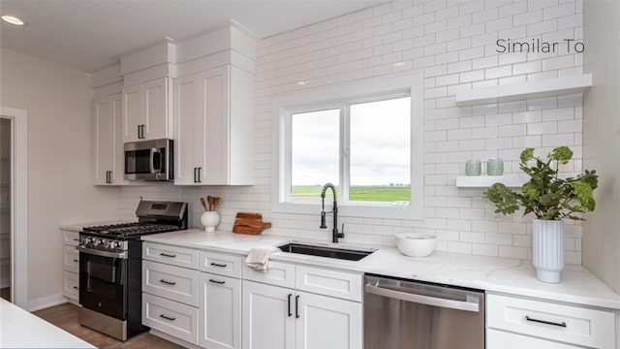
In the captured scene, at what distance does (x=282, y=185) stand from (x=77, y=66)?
9.58ft

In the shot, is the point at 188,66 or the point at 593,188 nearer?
the point at 593,188

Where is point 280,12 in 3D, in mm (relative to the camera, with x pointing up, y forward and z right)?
(1302, 2588, -237)

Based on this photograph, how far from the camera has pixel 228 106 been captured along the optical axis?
112 inches

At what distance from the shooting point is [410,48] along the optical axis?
2365mm

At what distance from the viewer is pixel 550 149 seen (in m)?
1.93

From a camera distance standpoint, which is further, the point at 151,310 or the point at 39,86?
the point at 39,86

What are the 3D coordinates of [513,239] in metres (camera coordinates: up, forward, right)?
(-0.41, 2.01, 1.27)

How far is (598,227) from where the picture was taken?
1618 millimetres

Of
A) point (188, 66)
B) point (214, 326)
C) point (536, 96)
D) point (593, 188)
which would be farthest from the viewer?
point (188, 66)

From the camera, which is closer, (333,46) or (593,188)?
(593,188)

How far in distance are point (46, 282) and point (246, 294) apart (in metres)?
2.78

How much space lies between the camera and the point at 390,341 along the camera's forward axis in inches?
69.2

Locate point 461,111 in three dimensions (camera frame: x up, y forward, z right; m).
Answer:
(0.43, 2.18, 1.02)

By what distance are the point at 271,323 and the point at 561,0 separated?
8.89 feet

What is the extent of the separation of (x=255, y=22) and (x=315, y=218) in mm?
1751

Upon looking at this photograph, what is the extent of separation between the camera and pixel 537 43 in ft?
6.49

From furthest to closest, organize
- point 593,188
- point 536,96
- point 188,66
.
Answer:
point 188,66 > point 536,96 > point 593,188

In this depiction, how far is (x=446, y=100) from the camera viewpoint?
223 cm

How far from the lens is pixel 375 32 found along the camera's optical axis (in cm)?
250

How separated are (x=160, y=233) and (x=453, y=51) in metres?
2.93

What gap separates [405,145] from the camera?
2508mm

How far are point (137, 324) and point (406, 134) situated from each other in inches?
111
